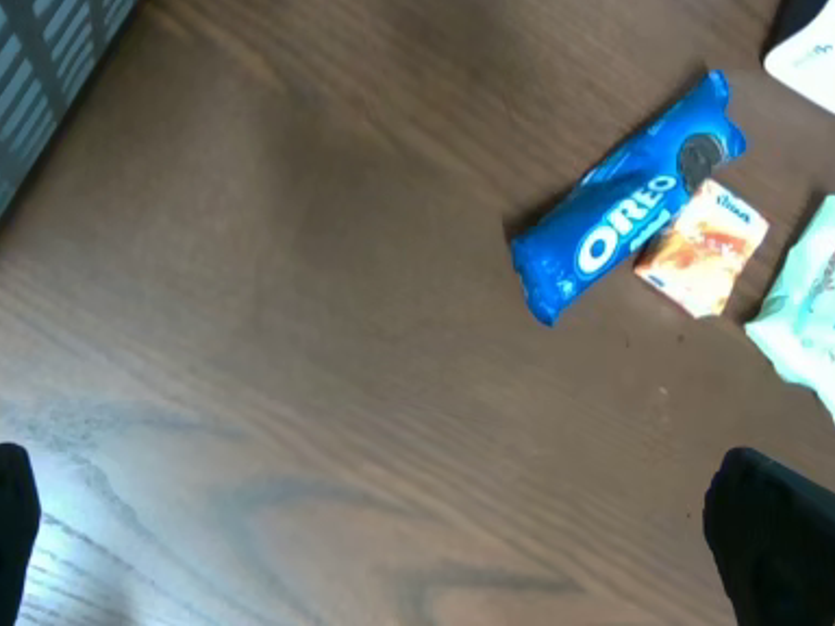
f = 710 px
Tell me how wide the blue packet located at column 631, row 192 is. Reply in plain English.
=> Edge to edge, the blue packet located at column 631, row 192 spans 5.4 cm.
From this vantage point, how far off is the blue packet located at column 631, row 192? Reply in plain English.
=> By my estimate, the blue packet located at column 631, row 192 is 41.3 cm from the camera.
